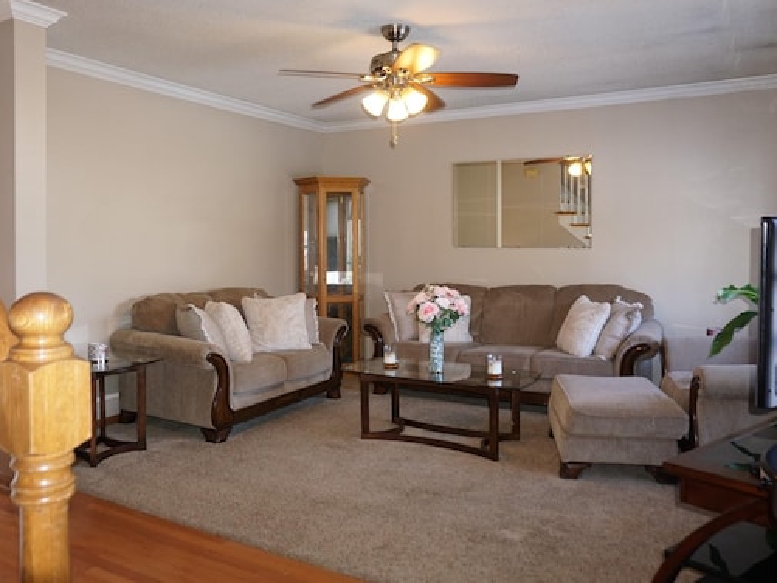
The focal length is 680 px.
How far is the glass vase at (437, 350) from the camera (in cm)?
470.3
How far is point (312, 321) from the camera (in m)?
5.586
